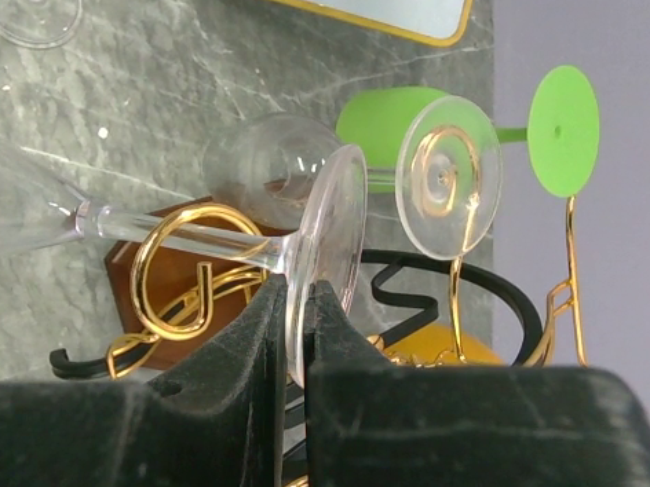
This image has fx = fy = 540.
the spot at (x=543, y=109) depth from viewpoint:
29.6 cm
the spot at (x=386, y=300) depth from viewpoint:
37.8 cm
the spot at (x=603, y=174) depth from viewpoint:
58.7 cm
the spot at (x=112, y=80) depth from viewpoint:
39.8 cm
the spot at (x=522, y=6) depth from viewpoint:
62.6 cm
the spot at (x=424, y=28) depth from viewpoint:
42.6 cm
